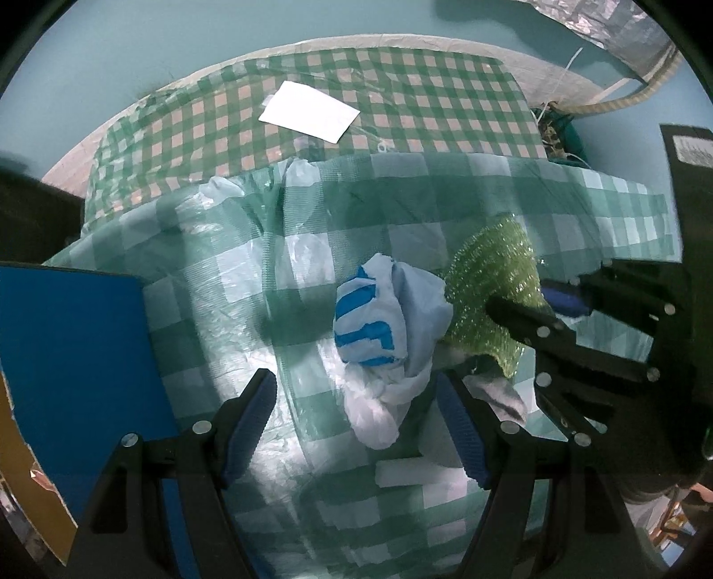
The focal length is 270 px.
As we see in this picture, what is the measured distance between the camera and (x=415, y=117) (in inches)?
19.47

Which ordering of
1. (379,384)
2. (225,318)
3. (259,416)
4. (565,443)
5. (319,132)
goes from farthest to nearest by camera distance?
(319,132), (225,318), (379,384), (259,416), (565,443)

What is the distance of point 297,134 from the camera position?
46.1cm

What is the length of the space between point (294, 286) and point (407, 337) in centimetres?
7.0

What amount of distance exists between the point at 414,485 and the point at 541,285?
0.155m

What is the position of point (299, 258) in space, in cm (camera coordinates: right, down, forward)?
(-3.1, -2.3, 14.9)

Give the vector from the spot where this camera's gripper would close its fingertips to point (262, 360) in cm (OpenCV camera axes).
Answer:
(-5.3, 0.0, 1.7)

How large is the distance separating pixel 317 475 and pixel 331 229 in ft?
0.506

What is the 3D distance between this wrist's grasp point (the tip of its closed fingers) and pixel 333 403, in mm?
35

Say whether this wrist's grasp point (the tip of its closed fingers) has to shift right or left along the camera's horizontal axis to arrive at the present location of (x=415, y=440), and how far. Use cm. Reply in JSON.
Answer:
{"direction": "right", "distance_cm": 3.9}

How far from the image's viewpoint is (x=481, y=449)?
67 millimetres

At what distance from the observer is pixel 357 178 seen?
5.91 inches

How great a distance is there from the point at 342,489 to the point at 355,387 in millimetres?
97

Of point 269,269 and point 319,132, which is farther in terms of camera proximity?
point 319,132

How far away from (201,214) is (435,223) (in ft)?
0.470

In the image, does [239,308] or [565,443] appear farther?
[239,308]

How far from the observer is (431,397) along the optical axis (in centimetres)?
15.7

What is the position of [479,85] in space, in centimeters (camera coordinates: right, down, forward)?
(32.4, -55.9, 49.4)

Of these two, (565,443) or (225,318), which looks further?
(225,318)

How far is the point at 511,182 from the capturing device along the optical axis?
160 millimetres

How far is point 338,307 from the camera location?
116 mm

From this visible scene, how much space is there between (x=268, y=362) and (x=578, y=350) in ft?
0.518

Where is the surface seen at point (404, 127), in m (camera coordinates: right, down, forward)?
(0.106, -0.366, 0.492)

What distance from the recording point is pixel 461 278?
0.144 metres

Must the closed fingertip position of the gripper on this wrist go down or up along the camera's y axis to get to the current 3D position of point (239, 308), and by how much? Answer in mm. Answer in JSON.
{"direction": "up", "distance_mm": 29}

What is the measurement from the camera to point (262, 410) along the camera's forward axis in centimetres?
9.6

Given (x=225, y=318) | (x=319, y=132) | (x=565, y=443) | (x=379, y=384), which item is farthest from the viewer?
(x=319, y=132)
